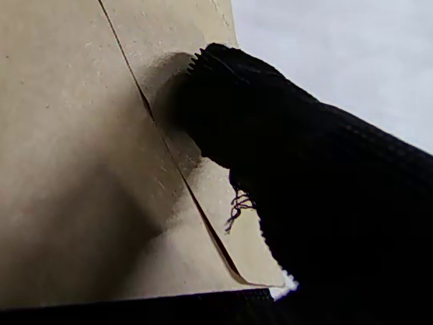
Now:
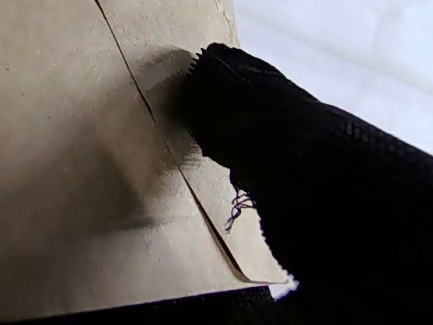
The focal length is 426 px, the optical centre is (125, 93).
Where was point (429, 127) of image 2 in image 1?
out of view
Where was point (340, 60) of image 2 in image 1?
out of view
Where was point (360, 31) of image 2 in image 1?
out of view
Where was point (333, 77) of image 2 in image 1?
out of view
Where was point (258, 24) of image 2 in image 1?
out of view
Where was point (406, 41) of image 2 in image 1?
out of view
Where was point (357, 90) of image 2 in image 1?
out of view
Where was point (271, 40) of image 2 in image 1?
out of view
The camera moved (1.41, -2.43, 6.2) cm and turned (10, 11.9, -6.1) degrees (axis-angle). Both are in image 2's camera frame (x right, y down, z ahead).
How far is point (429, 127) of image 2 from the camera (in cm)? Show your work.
In image 1: out of view, so can't triangulate
Depth: about 68.4 cm
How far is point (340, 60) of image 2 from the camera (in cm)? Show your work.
In image 1: out of view, so can't triangulate
Depth: about 66.5 cm
